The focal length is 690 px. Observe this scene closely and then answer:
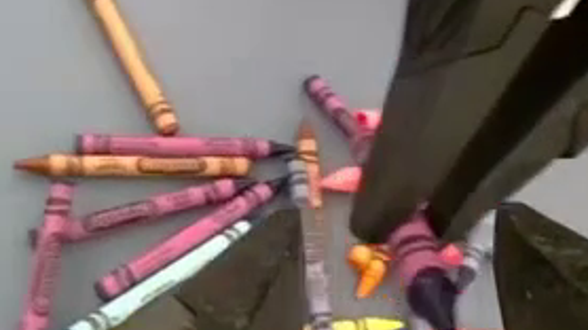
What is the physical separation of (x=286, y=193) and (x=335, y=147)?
3.6 cm

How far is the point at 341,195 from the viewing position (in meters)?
0.31

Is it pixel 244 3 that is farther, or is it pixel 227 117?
pixel 244 3

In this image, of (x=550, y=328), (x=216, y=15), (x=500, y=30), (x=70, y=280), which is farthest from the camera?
(x=216, y=15)

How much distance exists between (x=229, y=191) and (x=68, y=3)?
109 millimetres

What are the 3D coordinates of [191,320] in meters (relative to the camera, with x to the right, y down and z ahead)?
(-0.010, 0.016, 0.071)

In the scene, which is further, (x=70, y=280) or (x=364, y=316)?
(x=364, y=316)

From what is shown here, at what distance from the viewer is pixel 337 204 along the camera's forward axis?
0.31 metres

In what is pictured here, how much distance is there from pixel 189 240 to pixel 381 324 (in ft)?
0.29

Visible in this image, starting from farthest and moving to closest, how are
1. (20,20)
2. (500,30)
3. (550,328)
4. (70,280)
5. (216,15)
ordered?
(216,15) → (20,20) → (70,280) → (500,30) → (550,328)

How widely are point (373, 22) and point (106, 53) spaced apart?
14.0 centimetres

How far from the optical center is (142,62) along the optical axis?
0.975ft

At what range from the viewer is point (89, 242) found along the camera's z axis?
265 mm

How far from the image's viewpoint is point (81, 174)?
10.67 inches

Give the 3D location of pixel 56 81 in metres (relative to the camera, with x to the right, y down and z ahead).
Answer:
(-0.097, -0.035, 0.285)

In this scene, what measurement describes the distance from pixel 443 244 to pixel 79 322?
165 mm

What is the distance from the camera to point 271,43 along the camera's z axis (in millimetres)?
331

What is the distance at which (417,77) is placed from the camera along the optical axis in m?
0.13

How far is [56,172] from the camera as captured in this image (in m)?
0.27

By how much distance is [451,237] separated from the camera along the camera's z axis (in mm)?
125

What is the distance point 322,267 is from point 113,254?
0.08m

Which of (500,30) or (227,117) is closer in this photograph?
(500,30)

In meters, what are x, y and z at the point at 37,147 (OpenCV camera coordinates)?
(-0.100, -0.007, 0.272)
